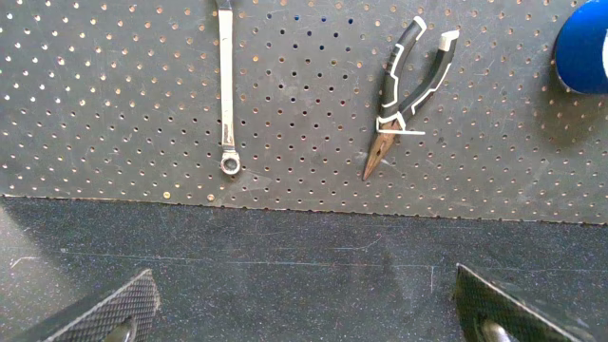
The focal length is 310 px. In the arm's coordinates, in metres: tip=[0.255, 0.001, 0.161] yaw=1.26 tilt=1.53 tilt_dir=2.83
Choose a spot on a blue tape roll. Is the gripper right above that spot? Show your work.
Blue tape roll: pixel (581, 51)
Spot straight below the gripper: below the picture
Gap right in the picture ≈ 0.244 m
Gap up in the picture ≈ 0.252 m
Picture right, in the arm's axes = (cos(yaw), sin(yaw)) = (cos(1.26), sin(1.26)) = (0.306, 0.952)
Picture up, in the arm's axes = (-sin(yaw), cos(yaw)) = (-0.952, 0.306)
Move = gap right × picture right + gap up × picture up = 0.244 × (0.306, 0.952) + 0.252 × (-0.952, 0.306) = (-0.165, 0.309) m
Goal = tip + move = (0.255, 0.001) + (-0.165, 0.309) = (0.090, 0.310) m
Length of the move = √((-0.165)² + 0.309²) = 0.350 m
Lined up (within 0.02 m)? 0.350 ≥ 0.02, so no
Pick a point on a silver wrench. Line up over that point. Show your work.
Silver wrench: pixel (226, 90)
Spot straight below the gripper: below the picture
Gap right in the picture ≈ -0.089 m
Gap up in the picture ≈ 0.240 m
Picture right, in the arm's axes = (cos(yaw), sin(yaw)) = (cos(1.26), sin(1.26)) = (0.306, 0.952)
Picture up, in the arm's axes = (-sin(yaw), cos(yaw)) = (-0.952, 0.306)
Move = gap right × picture right + gap up × picture up = -0.089 × (0.306, 0.952) + 0.240 × (-0.952, 0.306) = (-0.256, -0.011) m
Goal = tip + move = (0.255, 0.001) + (-0.256, -0.011) = (-0.001, -0.010) m
Length of the move = √((-0.256)² + (-0.011)²) = 0.256 m
Lined up before the move (within 0.02 m)? 0.256 ≥ 0.02, so no
